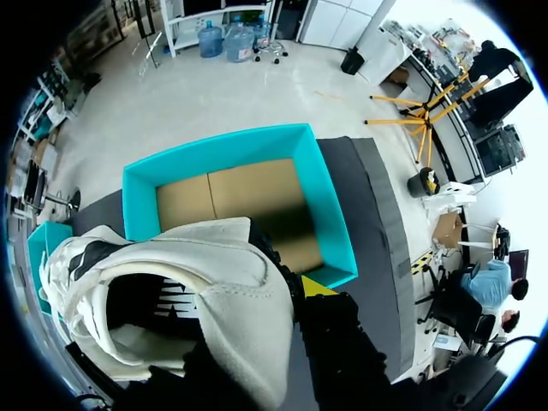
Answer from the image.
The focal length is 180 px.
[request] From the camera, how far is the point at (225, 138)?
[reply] approx. 0.9 ft
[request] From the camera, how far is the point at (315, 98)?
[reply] approx. 4.8 ft
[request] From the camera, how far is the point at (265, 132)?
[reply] approx. 1.0 ft
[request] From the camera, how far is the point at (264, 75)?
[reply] approx. 4.6 ft
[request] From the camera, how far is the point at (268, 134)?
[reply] approx. 1.0 ft
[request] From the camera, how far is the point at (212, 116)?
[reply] approx. 4.0 ft
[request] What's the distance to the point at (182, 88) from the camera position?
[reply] approx. 4.0 ft
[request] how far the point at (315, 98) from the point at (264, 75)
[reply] approx. 1.9 ft
